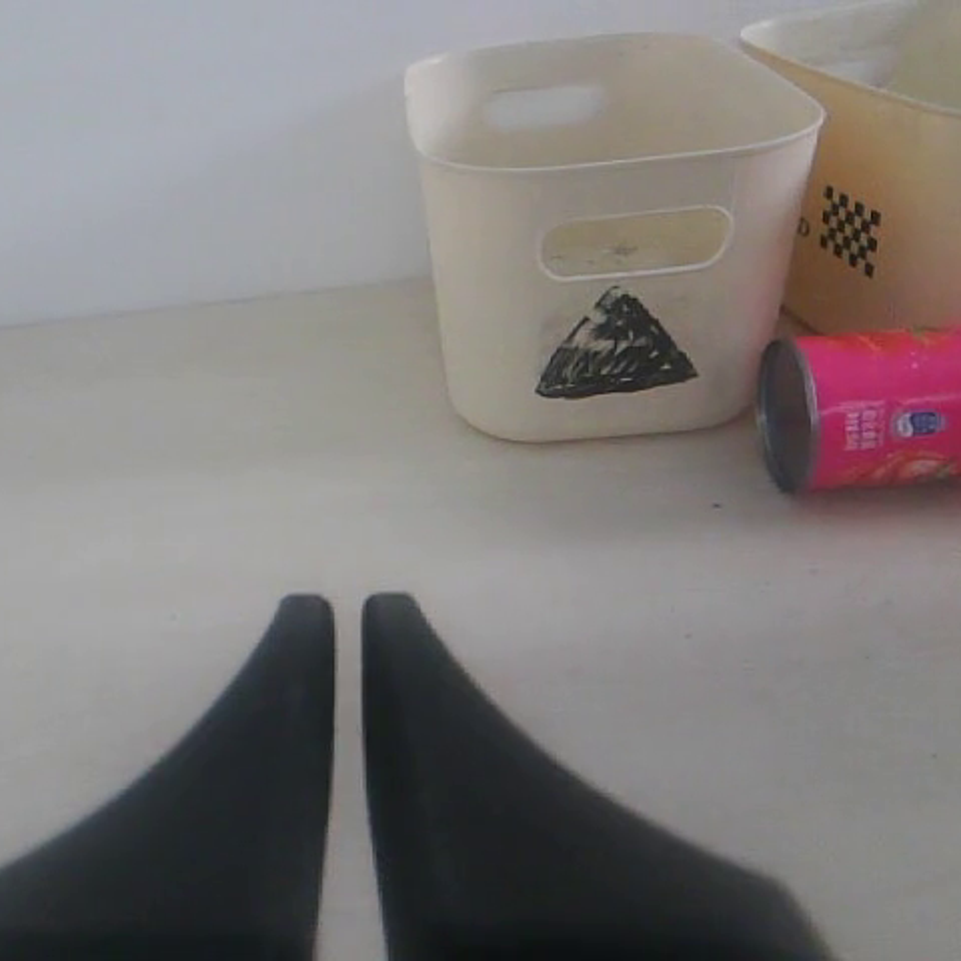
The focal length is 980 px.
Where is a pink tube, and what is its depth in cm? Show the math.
Location: (887, 407)
Edge pixels: (874, 333), (884, 485)
Span in pixels = √((884 - 874)² + (485 - 333)²) = 152 px
True span ≈ 5.9 cm
Depth = focal length · true span / span in pixels = 980 · 5.9 / 152 = 38.0 cm
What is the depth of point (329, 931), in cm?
28.2
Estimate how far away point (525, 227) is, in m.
0.39
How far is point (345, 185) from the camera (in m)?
0.64
